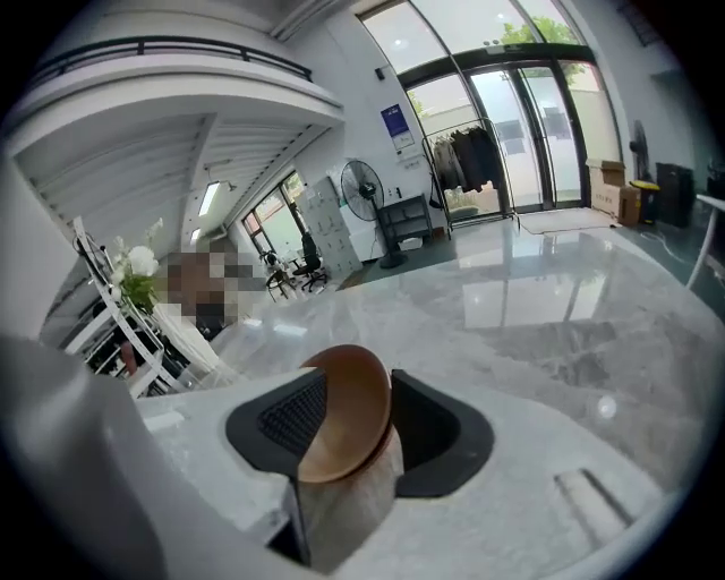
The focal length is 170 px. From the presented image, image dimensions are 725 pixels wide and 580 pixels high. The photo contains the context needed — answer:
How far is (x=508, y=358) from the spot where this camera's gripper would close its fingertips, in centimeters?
16.4

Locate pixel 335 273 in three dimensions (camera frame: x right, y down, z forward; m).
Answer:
(-0.469, -0.281, 3.622)

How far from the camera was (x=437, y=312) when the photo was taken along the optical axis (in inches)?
9.38

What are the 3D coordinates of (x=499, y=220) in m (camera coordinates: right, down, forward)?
(2.321, -1.094, 2.255)

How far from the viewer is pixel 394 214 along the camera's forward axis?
269.7 centimetres

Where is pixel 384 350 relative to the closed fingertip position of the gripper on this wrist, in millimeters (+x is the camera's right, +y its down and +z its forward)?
(43, 33, 114)

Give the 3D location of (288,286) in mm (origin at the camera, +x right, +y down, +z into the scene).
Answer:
(-1858, -19, 4401)

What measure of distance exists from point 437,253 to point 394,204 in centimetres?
109.5

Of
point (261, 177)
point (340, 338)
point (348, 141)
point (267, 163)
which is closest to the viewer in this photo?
point (340, 338)

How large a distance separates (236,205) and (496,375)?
615.3 cm

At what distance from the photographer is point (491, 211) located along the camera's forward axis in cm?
232.5

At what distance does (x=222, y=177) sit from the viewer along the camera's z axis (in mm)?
2465

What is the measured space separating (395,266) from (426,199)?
1248 mm

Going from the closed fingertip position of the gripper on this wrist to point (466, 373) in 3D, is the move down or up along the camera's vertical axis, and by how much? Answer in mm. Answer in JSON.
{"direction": "down", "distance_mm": 35}

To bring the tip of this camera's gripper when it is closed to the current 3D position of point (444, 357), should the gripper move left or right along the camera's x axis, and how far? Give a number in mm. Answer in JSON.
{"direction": "right", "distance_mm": 105}

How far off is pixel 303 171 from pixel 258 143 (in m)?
1.05

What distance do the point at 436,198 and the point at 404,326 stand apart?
2.82 meters

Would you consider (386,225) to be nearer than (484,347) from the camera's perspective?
No

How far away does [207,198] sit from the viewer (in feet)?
7.39

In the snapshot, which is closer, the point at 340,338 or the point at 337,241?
the point at 340,338

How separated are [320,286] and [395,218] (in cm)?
207.1

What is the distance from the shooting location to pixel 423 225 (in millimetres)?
2580

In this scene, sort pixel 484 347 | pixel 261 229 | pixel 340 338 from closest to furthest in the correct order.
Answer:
pixel 484 347, pixel 340 338, pixel 261 229

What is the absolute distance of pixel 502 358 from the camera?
139mm

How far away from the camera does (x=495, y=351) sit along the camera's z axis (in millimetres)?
148

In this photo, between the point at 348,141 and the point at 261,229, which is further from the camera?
the point at 261,229

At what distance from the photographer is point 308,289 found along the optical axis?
374.4cm
